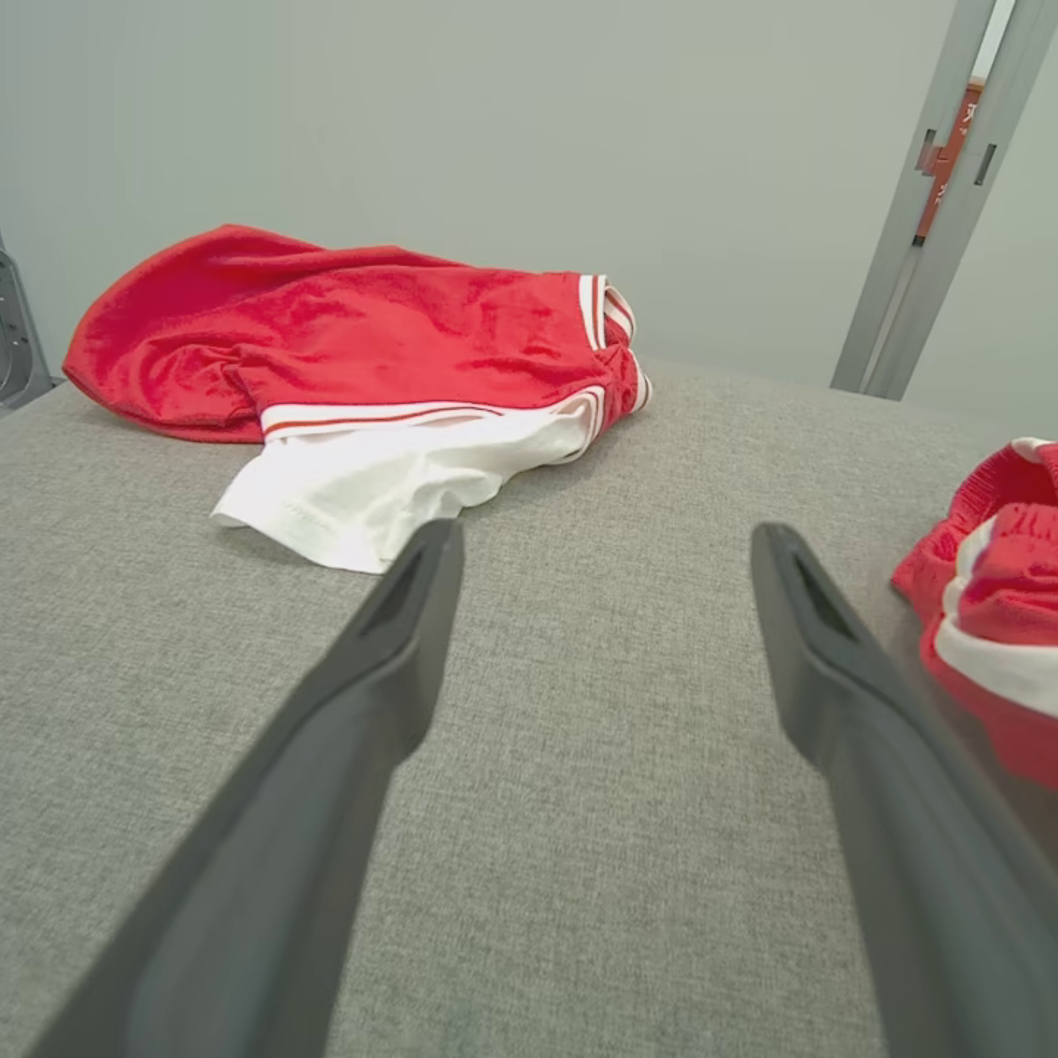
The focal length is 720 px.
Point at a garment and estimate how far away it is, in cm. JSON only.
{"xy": [418, 372], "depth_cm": 34.7}
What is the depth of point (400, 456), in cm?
27.4
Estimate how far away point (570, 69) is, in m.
0.650
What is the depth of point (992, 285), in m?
0.689
